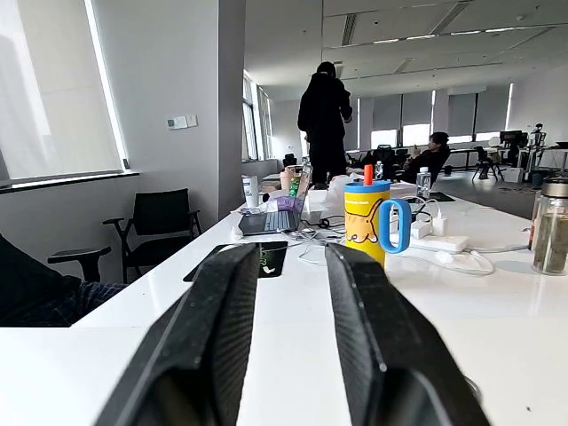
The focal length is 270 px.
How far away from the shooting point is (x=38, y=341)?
455mm

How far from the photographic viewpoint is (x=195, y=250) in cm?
86.7

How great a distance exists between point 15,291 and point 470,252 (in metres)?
1.446

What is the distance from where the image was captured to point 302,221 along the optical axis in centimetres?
110.7

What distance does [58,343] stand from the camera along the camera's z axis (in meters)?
0.448

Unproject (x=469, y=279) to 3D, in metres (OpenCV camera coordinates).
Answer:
(0.358, 0.092, 0.537)

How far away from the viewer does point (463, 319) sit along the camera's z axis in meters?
0.418

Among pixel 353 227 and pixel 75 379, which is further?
pixel 353 227

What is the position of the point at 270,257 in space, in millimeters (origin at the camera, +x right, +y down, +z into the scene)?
(-55, 70, 745)

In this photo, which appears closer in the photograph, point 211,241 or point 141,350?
point 141,350

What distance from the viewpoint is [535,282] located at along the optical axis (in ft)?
1.650

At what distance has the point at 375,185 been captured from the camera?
47.3 cm

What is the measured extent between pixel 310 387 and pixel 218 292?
311 millimetres

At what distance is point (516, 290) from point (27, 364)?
81.0 centimetres

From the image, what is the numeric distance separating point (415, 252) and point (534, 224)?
24.2cm

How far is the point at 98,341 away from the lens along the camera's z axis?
1.457ft

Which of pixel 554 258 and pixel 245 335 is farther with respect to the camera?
pixel 554 258

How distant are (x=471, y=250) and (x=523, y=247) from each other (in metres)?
0.126

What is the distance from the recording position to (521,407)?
10.60 inches

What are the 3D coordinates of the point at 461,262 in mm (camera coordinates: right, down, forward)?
(381, 65, 598)

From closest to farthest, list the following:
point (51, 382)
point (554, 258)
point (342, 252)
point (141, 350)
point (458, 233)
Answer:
point (141, 350)
point (342, 252)
point (51, 382)
point (554, 258)
point (458, 233)

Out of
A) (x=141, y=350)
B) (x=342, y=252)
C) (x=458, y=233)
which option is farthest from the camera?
(x=458, y=233)

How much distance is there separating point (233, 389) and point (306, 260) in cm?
64.4
